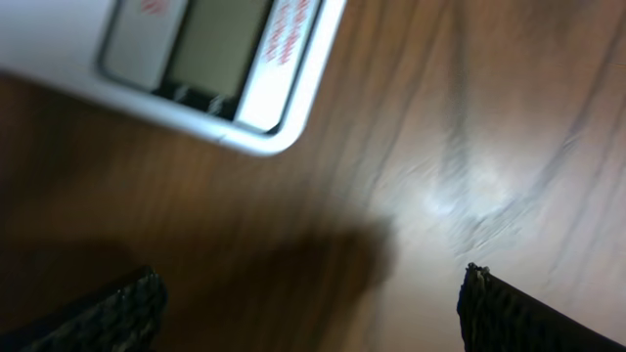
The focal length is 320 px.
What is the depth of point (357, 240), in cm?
12.4
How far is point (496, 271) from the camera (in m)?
0.132
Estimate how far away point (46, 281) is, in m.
0.111
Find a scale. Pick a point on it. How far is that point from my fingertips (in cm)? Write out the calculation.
Where the fingertips would meet: pixel (312, 288), depth ≈ 9.5 cm
Scale: pixel (202, 65), depth ≈ 9.6 cm
Forward = object depth − fingertip depth = 9.6 − 9.5 = 0.1 cm
Right of the fingertips ≈ -3.3 cm
Down from the fingertips ≈ -6.8 cm
Distance = √(forward² + right² + down²) = √(0.1² + (-3.3)² + (-6.8)²) = 7.6 cm
